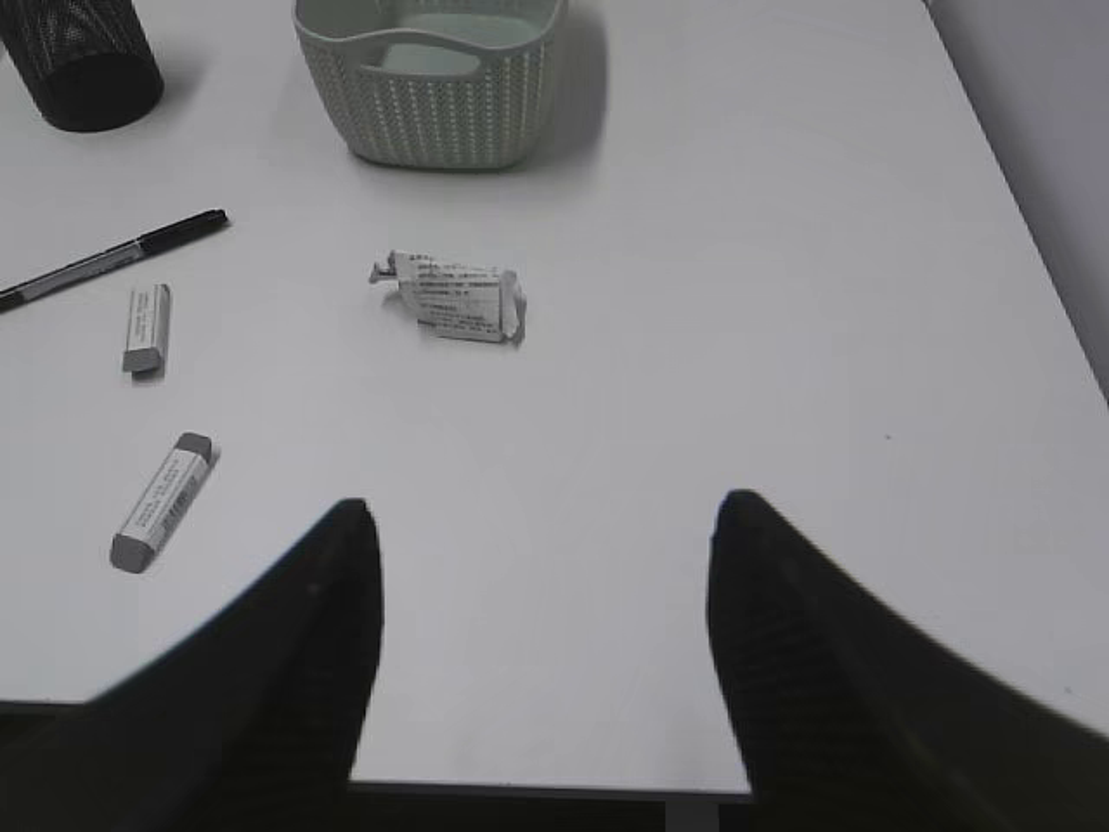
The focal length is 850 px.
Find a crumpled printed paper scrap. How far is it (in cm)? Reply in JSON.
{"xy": [449, 297], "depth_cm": 42.6}
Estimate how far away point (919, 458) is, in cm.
40.6
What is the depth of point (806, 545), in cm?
10.3
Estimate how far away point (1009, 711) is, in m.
0.070
